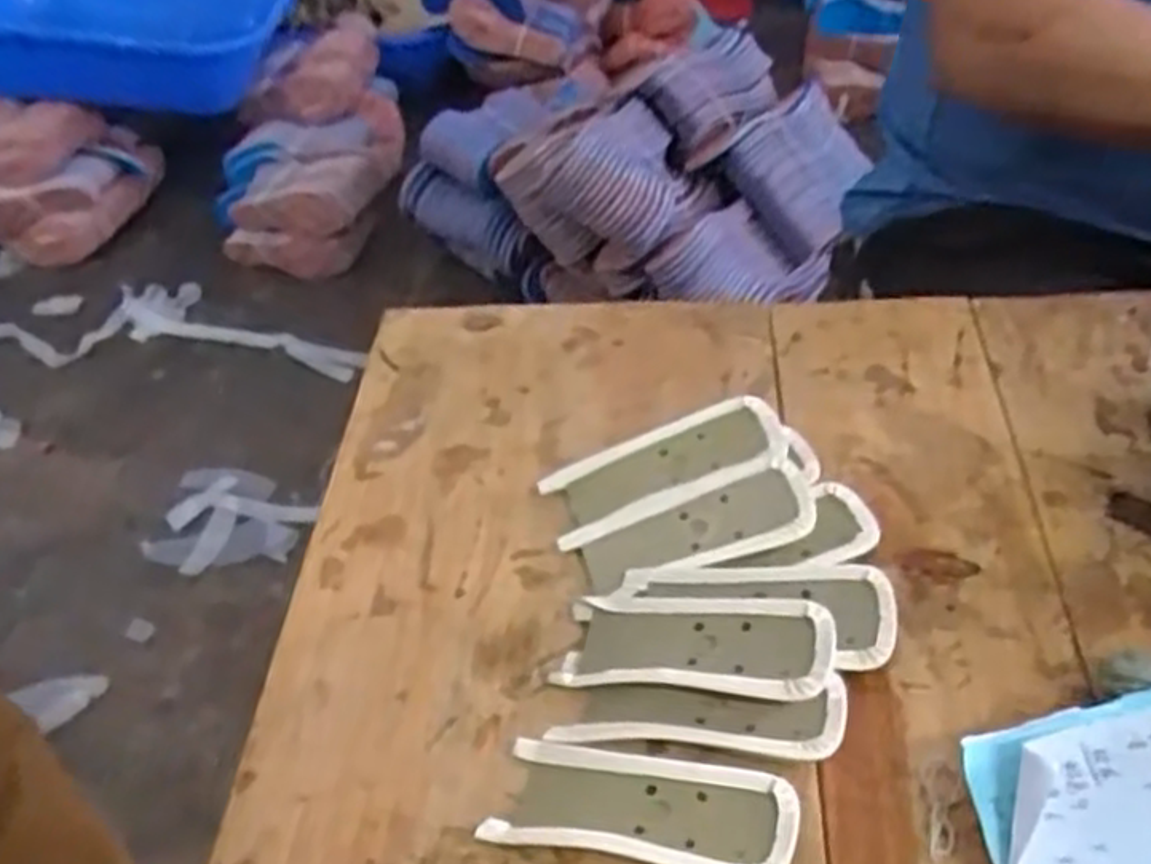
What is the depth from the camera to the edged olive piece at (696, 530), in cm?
49.4
